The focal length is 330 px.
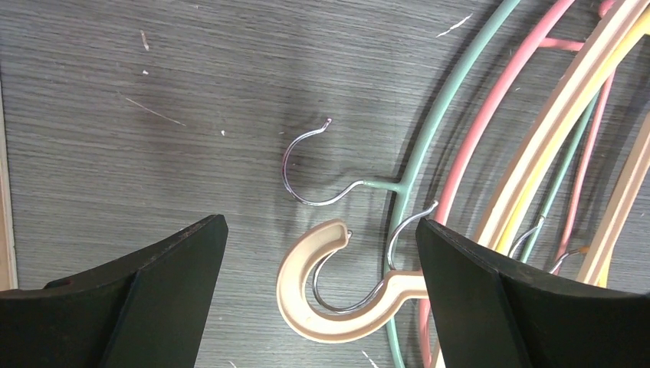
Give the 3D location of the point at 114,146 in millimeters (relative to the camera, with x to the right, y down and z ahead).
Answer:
(-131, -25, 204)

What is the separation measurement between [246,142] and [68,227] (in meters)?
0.130

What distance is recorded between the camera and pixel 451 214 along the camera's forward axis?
241mm

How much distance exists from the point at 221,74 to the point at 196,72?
1.4 centimetres

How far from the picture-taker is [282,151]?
21.6 cm

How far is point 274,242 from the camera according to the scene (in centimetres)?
23.3

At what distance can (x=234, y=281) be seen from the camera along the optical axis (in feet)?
0.780

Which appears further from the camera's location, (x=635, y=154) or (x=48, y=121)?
(x=635, y=154)

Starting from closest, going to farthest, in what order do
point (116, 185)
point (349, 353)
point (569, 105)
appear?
1. point (569, 105)
2. point (116, 185)
3. point (349, 353)

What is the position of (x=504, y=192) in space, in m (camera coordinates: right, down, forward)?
(0.106, 0.004, 0.193)

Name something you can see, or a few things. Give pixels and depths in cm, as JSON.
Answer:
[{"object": "beige hook", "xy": [292, 293], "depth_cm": 17.8}]

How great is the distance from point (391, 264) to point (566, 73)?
0.158 metres

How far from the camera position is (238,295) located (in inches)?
9.48

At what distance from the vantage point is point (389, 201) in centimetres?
23.3

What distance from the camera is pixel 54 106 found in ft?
0.637

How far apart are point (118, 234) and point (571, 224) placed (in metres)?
0.324

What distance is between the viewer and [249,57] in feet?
0.650

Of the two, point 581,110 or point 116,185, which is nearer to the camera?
point 581,110
